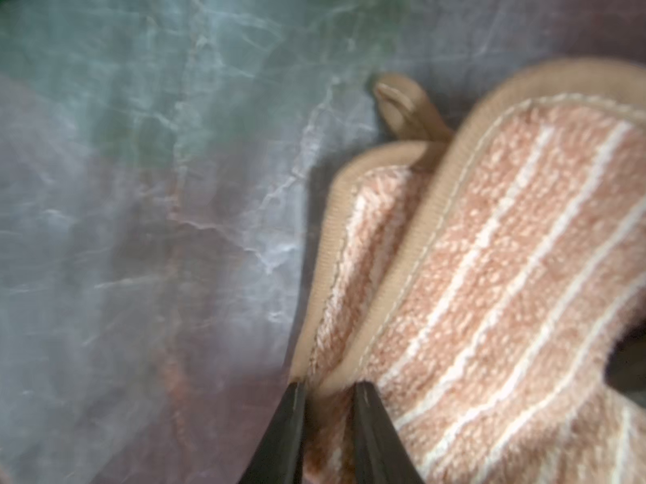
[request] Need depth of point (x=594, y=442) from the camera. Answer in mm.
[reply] 79
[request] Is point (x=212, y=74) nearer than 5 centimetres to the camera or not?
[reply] nope
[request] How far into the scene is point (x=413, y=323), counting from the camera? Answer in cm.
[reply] 8.5
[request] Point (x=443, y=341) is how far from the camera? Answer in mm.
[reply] 83
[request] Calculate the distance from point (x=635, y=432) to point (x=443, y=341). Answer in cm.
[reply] 5.9
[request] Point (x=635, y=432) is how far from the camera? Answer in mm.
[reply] 77
